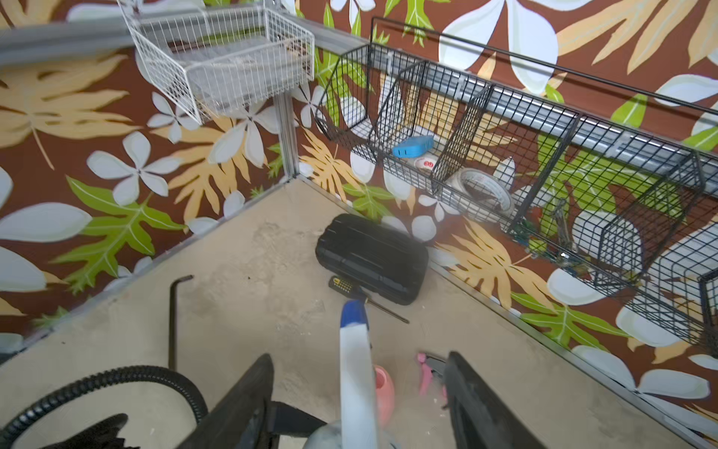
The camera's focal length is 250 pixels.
| real length of the black case at (372, 254) | 243 mm |
| the black case at (372, 254) breadth | 142 mm |
| the black case at (372, 254) z-depth | 562 mm |
